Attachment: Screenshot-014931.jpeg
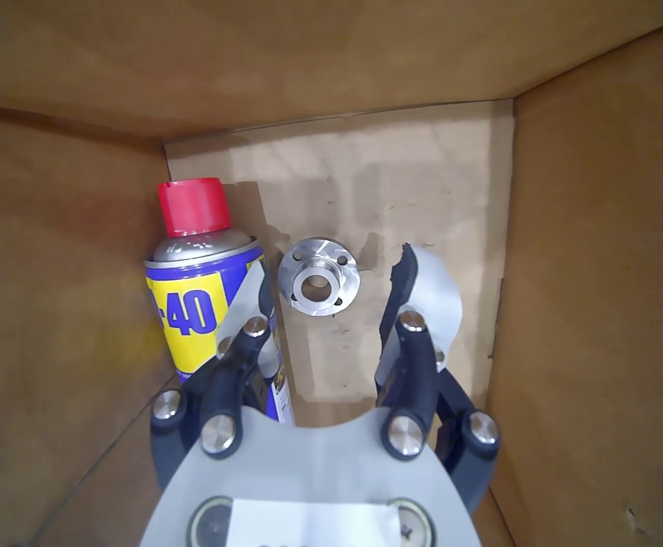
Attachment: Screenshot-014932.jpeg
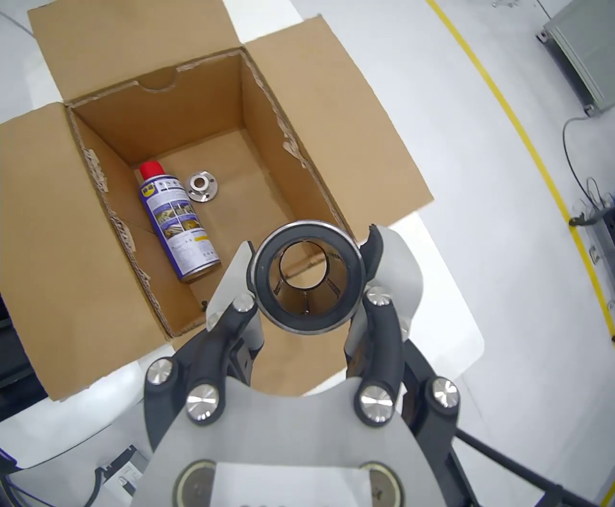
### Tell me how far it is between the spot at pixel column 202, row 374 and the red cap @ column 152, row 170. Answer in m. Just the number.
0.383

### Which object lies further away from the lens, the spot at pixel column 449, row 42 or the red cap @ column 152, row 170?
spot at pixel column 449, row 42

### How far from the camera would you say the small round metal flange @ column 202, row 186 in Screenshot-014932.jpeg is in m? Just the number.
0.399

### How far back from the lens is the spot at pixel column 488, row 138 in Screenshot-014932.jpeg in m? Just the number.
1.496

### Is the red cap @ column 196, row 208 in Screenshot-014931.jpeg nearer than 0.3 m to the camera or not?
yes

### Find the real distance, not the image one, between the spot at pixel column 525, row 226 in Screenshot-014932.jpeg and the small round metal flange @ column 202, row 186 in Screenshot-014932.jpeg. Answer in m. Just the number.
1.974

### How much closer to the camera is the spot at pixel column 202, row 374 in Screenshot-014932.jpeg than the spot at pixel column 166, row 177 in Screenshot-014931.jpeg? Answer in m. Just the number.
0.094

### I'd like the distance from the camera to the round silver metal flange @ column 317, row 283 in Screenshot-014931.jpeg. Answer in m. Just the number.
0.162

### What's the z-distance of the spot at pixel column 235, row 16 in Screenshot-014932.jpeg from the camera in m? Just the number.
0.475

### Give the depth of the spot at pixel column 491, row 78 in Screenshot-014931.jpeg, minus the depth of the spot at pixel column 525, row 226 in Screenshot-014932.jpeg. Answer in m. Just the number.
-1.317

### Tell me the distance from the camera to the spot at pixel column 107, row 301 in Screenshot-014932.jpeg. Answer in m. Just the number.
0.222

